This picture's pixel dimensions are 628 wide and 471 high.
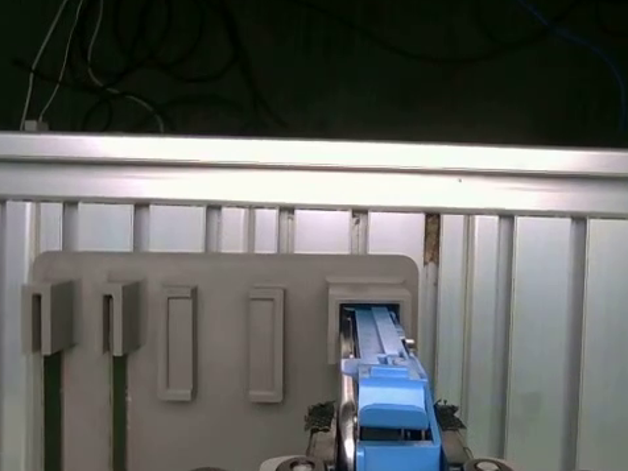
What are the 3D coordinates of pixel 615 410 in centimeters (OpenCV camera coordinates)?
(16.6, 9.7, 28.0)

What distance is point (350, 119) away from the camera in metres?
1.10

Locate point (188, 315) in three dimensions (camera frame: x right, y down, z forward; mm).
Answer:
(-65, 41, 273)

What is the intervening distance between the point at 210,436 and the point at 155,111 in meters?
0.97

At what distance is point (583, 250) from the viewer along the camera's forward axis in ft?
0.91

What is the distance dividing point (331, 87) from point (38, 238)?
89.1cm

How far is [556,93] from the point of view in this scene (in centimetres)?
108.0

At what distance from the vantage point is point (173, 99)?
112.6 cm

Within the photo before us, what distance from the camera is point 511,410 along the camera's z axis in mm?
283

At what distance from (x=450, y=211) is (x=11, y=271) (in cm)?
24.3

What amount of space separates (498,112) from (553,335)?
2.977 feet

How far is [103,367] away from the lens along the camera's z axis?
282 mm

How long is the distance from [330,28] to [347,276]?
3.087ft

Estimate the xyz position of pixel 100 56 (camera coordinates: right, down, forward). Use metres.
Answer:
(-0.460, -0.389, 1.133)

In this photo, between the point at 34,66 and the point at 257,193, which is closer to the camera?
the point at 257,193

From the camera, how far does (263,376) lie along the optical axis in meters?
0.27

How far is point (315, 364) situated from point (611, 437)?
0.17m

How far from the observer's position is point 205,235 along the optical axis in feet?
0.94

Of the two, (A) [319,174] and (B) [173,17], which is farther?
(B) [173,17]

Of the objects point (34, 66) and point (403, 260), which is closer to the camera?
point (403, 260)

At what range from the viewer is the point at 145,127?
3.718 ft
